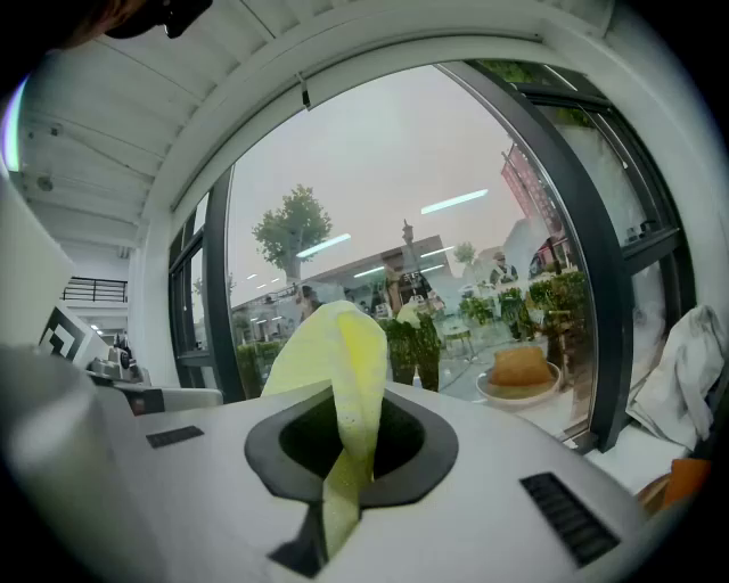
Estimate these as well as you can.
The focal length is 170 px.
> The spot at x=228, y=214 is how far from the camera? Report lengths in millimetres. Just the number.
927
> How far do you reckon the spot at x=375, y=441 is from the spot at x=379, y=394? Report lengths in millimetres. Just the number.
37
> Quick one: depth of the yellow cloth? Report lengths in millimetres. Just the number. Not visible? Then just say 'null'.
84
